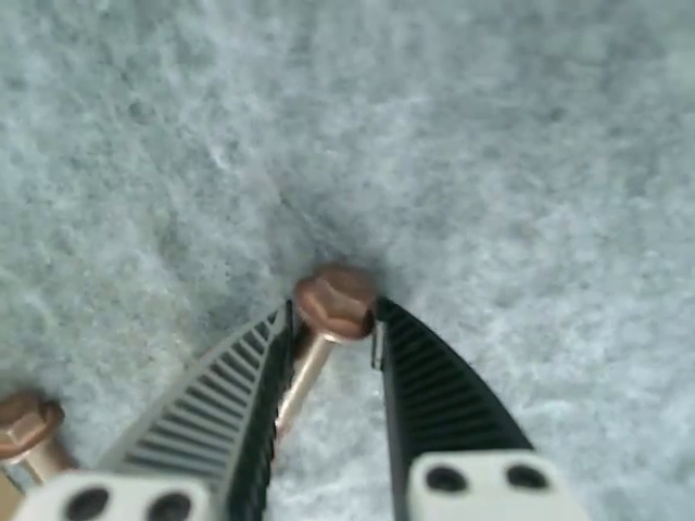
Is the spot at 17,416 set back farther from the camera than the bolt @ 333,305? Yes
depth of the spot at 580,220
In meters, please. About 0.107 m
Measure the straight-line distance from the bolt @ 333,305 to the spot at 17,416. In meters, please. About 0.094 m
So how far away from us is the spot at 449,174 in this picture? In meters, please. About 0.103 m
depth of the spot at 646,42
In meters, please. About 0.091 m
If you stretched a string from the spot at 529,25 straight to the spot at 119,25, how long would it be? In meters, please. About 0.077 m
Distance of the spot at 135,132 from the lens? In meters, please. About 0.103 m
